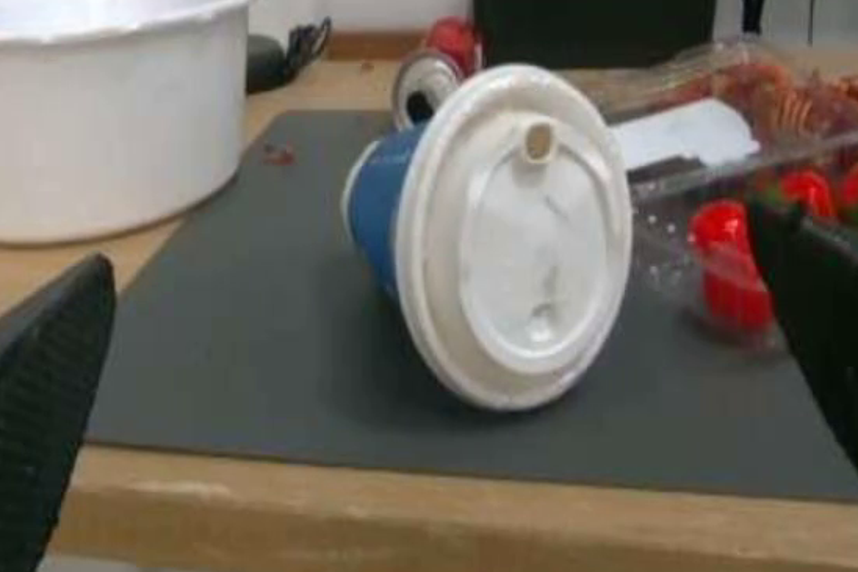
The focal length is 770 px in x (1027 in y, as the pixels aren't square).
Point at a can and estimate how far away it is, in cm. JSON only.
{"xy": [489, 212], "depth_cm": 24.6}
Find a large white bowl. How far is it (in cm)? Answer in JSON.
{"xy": [72, 110], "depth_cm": 38.8}
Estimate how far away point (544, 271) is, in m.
0.253
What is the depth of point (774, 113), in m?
0.470
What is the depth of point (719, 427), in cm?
25.7
